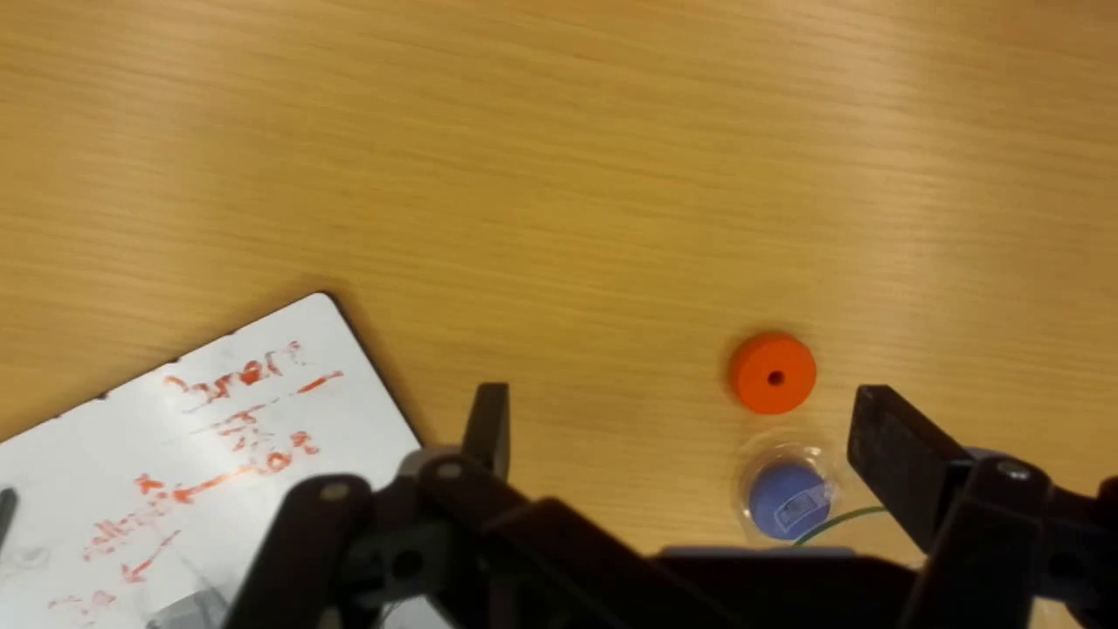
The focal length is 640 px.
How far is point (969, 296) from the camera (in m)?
0.284
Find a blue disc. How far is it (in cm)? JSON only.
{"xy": [790, 503], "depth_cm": 30.0}
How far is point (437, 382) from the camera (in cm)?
28.4
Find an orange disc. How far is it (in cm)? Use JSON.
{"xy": [774, 363], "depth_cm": 27.9}
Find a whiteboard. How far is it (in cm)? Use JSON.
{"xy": [153, 477], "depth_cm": 28.2}
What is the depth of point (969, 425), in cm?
30.6
